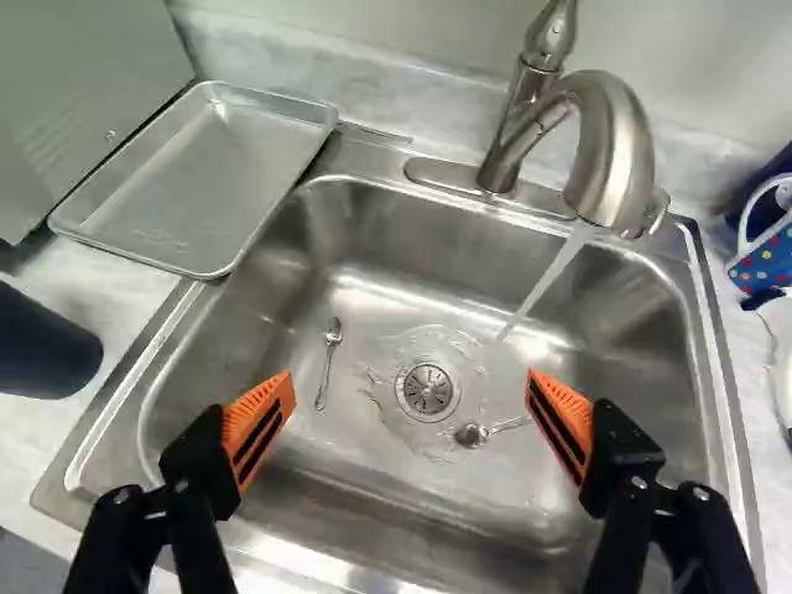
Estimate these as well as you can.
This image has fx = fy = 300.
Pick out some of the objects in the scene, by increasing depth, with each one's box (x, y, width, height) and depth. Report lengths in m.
1. metal faucet: [476, 0, 192, 238], 0.177 m
2. metal baking tray: [48, 82, 290, 198], 0.381 m
3. metal spoon: [454, 415, 78, 34], 0.484 m
4. sink drain strainer: [396, 363, 63, 60], 0.512 m
5. metal spoon: [314, 317, 29, 94], 0.525 m
6. stainless steel sink: [32, 135, 729, 458], 0.562 m

